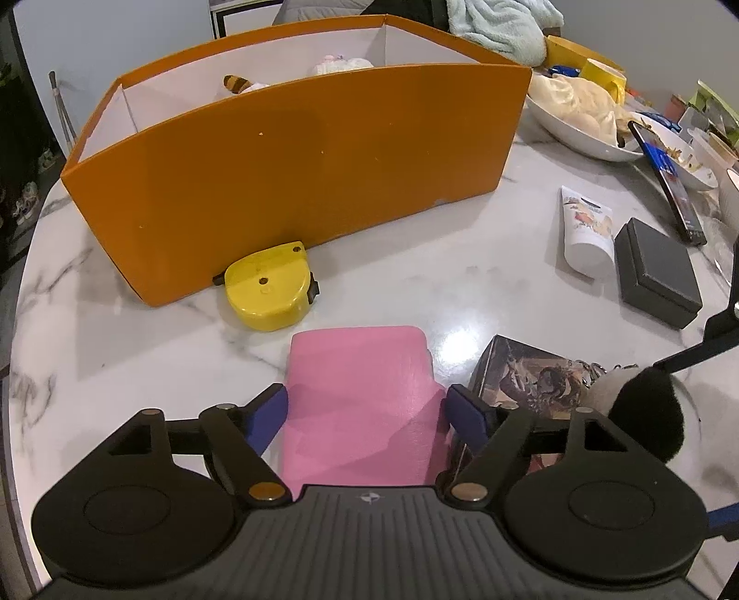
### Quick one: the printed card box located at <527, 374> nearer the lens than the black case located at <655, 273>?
Yep.

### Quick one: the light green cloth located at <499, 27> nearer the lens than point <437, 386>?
Nope.

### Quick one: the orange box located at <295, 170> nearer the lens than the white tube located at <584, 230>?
Yep.

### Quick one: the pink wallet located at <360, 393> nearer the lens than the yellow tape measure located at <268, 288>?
Yep.

